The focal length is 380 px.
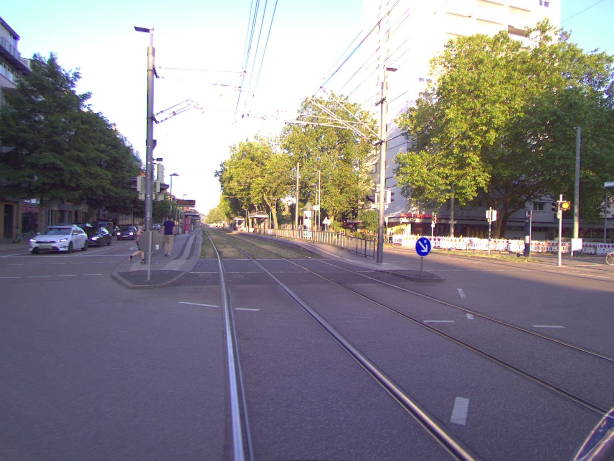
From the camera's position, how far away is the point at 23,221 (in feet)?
125

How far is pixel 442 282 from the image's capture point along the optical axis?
10.7 metres

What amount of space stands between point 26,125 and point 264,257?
21.8m

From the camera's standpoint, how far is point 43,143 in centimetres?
2824

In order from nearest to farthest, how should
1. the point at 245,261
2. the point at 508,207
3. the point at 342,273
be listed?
1. the point at 342,273
2. the point at 245,261
3. the point at 508,207

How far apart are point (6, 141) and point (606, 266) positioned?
38.6 metres

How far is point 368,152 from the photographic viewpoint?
202 ft

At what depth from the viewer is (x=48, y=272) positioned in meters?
11.6

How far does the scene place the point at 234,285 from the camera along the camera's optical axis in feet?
31.2

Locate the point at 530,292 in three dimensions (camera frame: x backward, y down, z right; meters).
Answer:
(-9.04, 1.43, 5.32)

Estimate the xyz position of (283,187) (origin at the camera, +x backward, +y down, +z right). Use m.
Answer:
(-66.27, -7.17, -4.01)

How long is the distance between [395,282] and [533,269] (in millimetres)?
8823

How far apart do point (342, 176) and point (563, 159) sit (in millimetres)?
31351

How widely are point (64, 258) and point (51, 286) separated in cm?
838

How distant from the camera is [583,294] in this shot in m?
9.04

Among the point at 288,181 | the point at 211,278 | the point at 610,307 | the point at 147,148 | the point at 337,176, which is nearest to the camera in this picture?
the point at 610,307

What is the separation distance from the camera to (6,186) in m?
33.0

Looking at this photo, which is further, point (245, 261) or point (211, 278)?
point (245, 261)

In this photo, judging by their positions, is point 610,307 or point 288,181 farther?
point 288,181

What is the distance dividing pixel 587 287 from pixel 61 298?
12.7 m

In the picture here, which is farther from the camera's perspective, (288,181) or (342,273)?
(288,181)

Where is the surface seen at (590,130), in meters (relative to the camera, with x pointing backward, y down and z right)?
(-30.88, -7.87, 23.16)

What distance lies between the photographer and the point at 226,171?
245ft
